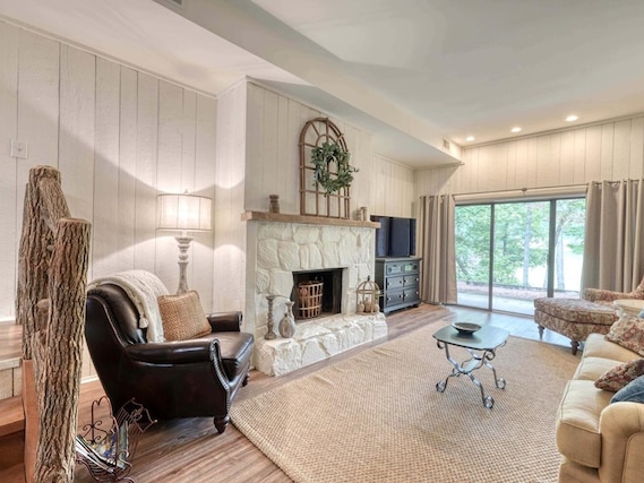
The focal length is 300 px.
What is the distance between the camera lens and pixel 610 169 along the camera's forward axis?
4.05 metres

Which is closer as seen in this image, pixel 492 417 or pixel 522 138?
pixel 492 417

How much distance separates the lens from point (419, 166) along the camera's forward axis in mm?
5882

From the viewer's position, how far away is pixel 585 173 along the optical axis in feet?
13.9

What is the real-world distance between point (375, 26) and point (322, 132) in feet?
4.07

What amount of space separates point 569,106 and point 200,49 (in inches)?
168

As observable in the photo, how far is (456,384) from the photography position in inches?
98.8

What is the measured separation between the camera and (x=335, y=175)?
3497 millimetres

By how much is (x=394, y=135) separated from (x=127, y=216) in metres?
3.32

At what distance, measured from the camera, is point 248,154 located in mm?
2784

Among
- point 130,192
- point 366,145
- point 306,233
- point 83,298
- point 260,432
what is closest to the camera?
point 83,298

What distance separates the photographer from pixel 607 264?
4.00 meters

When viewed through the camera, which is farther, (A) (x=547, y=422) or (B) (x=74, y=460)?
(A) (x=547, y=422)

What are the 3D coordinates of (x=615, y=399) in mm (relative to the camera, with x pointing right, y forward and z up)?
(1260, 1261, -680)

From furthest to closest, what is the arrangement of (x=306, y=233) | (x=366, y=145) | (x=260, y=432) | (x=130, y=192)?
(x=366, y=145) > (x=306, y=233) > (x=130, y=192) > (x=260, y=432)

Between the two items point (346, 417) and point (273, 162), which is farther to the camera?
point (273, 162)

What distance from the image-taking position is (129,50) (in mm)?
2376

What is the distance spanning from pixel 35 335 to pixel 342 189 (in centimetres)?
302

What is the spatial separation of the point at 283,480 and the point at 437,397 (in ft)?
4.35

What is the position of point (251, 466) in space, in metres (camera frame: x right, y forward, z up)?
(-0.37, 1.63, -1.21)

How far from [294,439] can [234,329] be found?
98cm

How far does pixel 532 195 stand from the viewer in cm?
463

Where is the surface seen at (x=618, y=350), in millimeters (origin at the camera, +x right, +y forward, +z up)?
(2118, 2096, -775)
